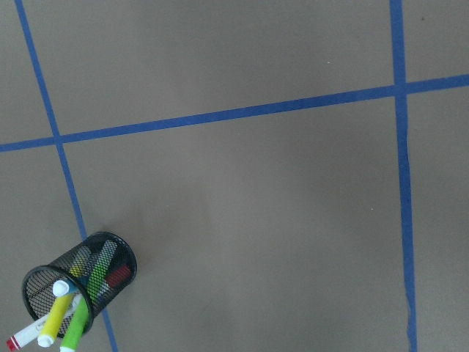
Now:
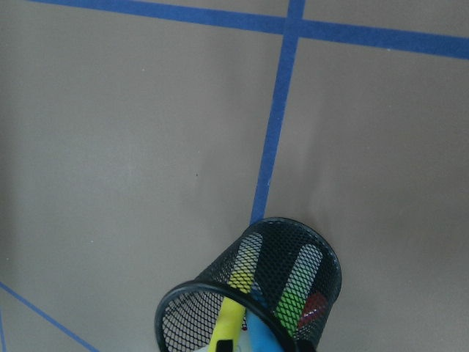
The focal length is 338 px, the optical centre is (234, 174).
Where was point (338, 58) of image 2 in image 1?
[82, 148]
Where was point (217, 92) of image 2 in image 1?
[39, 180]
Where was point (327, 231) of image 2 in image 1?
[118, 231]
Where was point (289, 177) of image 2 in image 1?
[90, 211]
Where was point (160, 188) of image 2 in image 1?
[34, 245]
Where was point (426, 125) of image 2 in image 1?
[127, 165]
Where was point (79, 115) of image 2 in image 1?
out of view
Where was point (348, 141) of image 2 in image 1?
[104, 183]
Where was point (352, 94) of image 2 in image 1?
[95, 161]
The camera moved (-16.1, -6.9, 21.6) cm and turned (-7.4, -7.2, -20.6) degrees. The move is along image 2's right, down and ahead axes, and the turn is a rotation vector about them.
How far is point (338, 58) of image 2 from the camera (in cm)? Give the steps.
Same point in image 1: (82, 148)
Lens distortion: small
Corrected for the turn = (82, 148) rotated by (7.4, 7.2, 20.6) degrees = (152, 62)
Disparity in x = 152 − 338 = -186 px
Pixels from centre = 152 − 234 = -82 px
Depth = (focal length × move right − pixels from centre × move ahead) / disparity = (338 × (-16.1) − (-82) × 21.6) / (-186) = (-5441.8 − (-1771.2)) / (-186) = -3670.6 / (-186) = 19.7 cm
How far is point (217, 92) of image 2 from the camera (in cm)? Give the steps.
Same point in image 1: (39, 180)
Lens distortion: small
Corrected for the turn = (39, 180) rotated by (7.4, 7.2, 20.6) degrees = (106, 79)
Disparity in x = 106 − 217 = -111 px
Pixels from centre = 106 − 234 = -128 px
Depth = (focal length × move right − pixels from centre × move ahead) / disparity = (338 × (-16.1) − (-128) × 21.6) / (-111) = (-5441.8 − (-2764.8)) / (-111) = -2677 / (-111) = 24.1 cm
